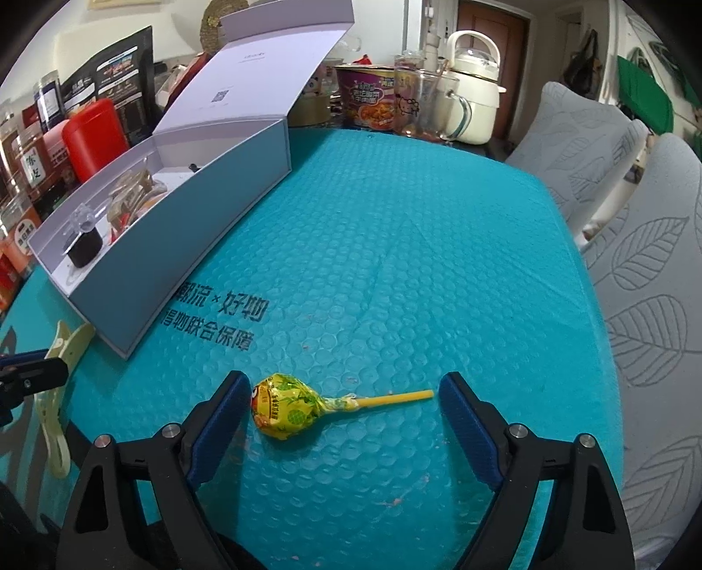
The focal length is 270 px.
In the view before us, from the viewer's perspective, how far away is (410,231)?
181mm

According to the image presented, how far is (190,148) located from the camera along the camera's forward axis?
0.250 meters

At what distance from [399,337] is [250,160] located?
169 mm

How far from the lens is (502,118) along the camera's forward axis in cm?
257.0

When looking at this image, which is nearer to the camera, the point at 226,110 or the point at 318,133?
the point at 226,110

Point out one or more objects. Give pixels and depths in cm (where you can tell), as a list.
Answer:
- glass mug (428,102)
- yellow lollipop (294,405): 9.2 cm

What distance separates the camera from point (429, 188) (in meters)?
0.215

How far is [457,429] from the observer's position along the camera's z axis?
0.089 meters

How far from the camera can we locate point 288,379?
0.331ft

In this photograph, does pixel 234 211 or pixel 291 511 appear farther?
pixel 234 211

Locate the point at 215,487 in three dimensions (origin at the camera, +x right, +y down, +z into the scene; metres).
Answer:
(-0.056, 0.081, 0.085)

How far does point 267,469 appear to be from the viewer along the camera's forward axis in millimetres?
93

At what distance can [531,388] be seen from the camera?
11.0cm

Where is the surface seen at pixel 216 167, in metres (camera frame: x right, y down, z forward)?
(-0.086, -0.088, 0.150)

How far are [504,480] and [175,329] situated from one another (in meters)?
0.167

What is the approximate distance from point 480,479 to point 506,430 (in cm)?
1.8

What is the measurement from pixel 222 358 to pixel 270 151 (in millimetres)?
173

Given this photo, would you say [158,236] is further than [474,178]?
No
